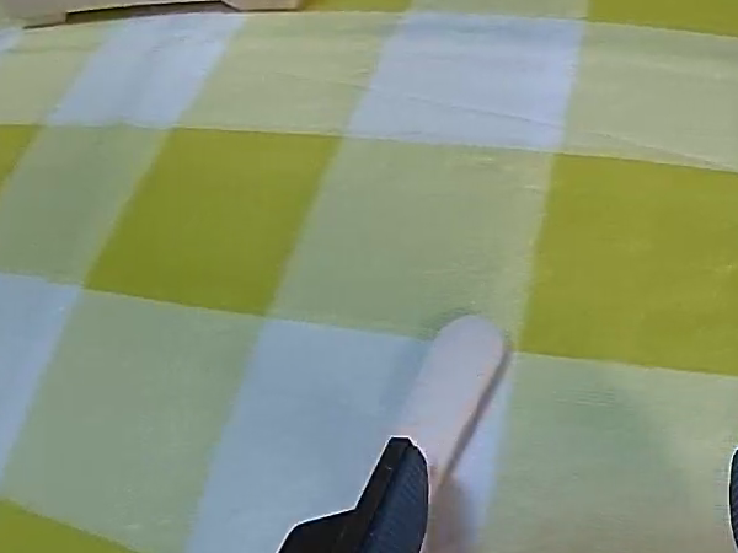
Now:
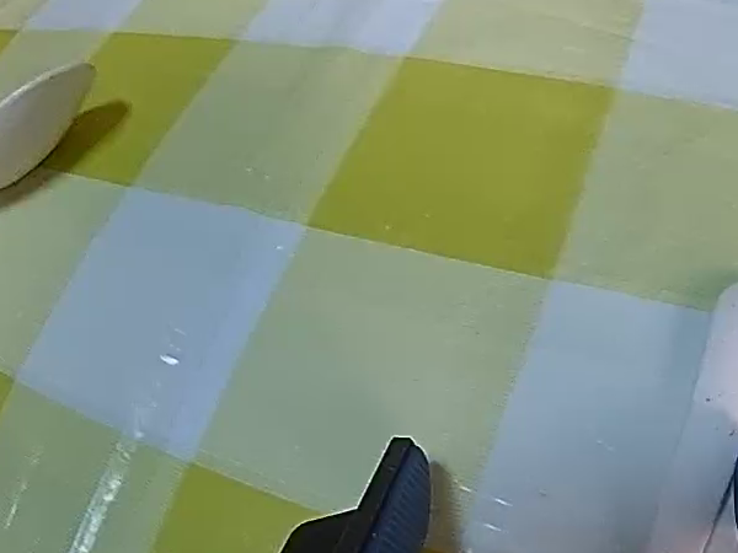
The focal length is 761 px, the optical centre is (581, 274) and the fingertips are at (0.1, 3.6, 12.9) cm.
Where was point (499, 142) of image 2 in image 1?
[238, 197]
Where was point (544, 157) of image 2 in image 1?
[272, 208]
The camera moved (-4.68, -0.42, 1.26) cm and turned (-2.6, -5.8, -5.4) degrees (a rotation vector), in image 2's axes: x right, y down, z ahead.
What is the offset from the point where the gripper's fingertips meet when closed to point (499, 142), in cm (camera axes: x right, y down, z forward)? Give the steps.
Same point in image 1: (238, 197)
Lens distortion: too large to triangulate
Depth ≈ 17.1 cm
Right of the camera = (x - centre x) · depth / focal length = (499 - 581) · 17.1 / 761 = -1.8 cm
Down from the camera = (y - centre y) · depth / focal length = (142 - 274) · 17.1 / 761 = -3.0 cm
Offset = (right, down, depth) - fingertips = (-1.8, -3.0, 17.1) - (0.1, 3.6, 12.9) = (-1.9, -6.6, 4.2) cm
Between the fingers? no
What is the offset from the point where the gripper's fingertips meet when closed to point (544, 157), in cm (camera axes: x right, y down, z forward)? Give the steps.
Same point in image 1: (272, 208)
Lens distortion: too large to triangulate
Depth ≈ 16.8 cm
Right of the camera = (x - centre x) · depth / focal length = (544 - 581) · 16.8 / 761 = -0.8 cm
Down from the camera = (y - centre y) · depth / focal length = (157 - 274) · 16.8 / 761 = -2.6 cm
Offset = (right, down, depth) - fingertips = (-0.8, -2.6, 16.8) - (0.1, 3.6, 12.9) = (-0.9, -6.2, 3.9) cm
Between the fingers? no
